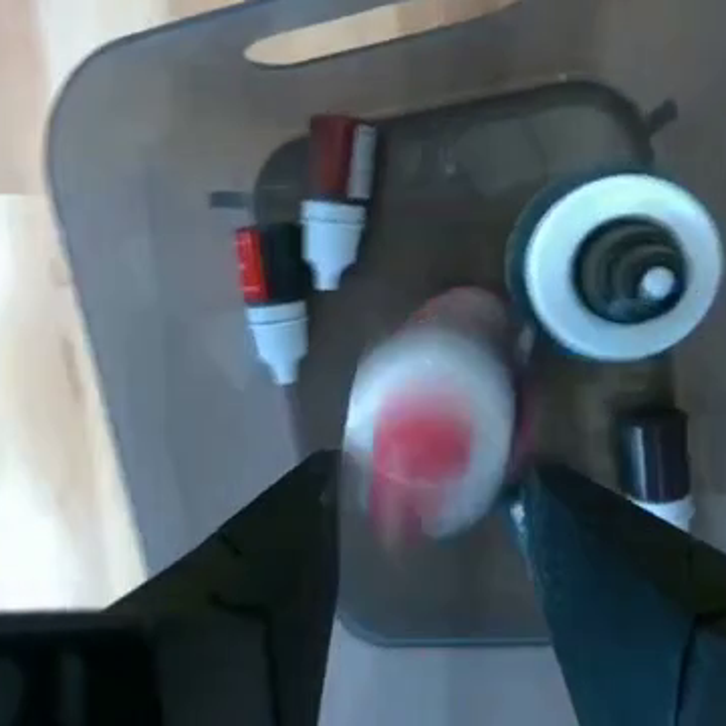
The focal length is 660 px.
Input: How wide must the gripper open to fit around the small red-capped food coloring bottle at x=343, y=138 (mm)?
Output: 18 millimeters, roughly.
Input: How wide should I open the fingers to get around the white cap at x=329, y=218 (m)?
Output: About 0.016 meters across.
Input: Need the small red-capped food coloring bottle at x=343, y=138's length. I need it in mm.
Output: Around 48 millimeters long.
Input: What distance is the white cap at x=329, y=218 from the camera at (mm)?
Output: Its depth is about 184 millimeters.
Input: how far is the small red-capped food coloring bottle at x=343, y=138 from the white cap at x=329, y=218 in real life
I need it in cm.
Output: Approximately 2.2 centimeters.
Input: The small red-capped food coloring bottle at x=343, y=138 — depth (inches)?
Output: Roughly 7.1 inches.
